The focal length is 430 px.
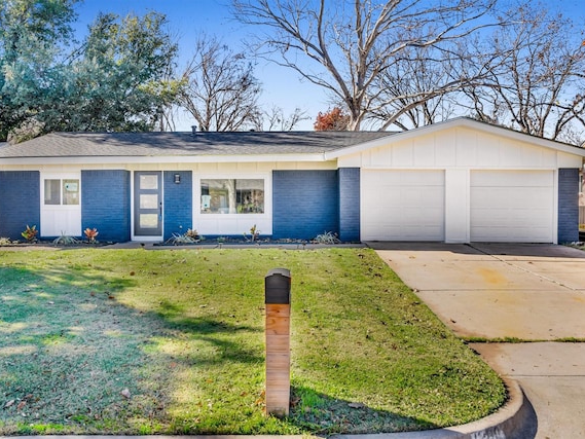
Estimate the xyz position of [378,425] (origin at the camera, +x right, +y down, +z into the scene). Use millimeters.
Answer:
(570, 1360, 2857)

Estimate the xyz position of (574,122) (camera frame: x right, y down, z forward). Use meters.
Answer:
(18.30, -6.28, 28.31)

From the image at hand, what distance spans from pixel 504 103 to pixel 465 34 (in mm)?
7290

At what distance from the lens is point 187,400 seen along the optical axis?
10.3 feet

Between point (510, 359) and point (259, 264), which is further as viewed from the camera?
point (259, 264)

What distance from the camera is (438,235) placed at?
12.1 m

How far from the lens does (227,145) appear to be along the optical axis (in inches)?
526

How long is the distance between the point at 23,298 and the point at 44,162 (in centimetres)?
784

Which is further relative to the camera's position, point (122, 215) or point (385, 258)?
point (122, 215)

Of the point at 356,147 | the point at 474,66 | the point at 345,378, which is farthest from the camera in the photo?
the point at 474,66

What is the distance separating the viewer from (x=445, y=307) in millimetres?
5824

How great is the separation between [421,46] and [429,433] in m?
23.8

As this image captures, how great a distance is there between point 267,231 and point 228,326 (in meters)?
7.77

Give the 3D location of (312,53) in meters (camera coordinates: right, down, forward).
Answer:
(1.12, -9.52, 24.76)

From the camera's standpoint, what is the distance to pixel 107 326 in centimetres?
476

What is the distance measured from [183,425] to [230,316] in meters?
2.42

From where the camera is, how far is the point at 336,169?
12.4 meters

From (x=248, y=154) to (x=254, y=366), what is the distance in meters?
8.77

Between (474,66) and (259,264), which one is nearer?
(259,264)

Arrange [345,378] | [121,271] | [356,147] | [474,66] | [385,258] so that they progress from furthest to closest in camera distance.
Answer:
1. [474,66]
2. [356,147]
3. [385,258]
4. [121,271]
5. [345,378]

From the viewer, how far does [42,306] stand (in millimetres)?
5443

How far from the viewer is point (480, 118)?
27.9 meters

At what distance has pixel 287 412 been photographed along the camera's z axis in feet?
9.76
